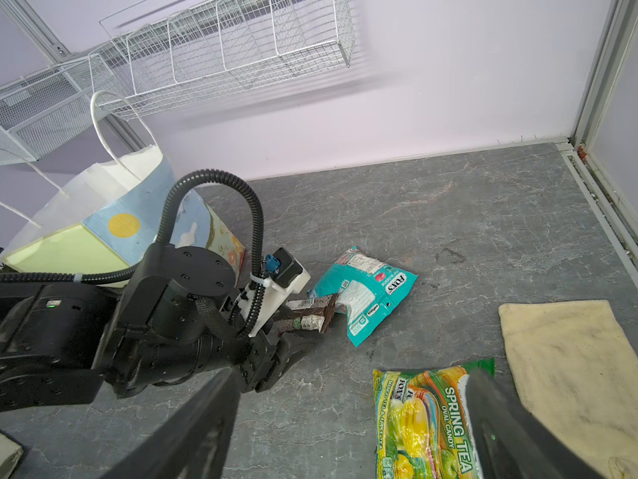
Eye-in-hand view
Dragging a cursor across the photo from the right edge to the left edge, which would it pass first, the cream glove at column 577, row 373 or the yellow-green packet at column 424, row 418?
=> the cream glove
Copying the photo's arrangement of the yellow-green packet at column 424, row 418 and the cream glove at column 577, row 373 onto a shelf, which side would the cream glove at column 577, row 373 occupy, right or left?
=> right
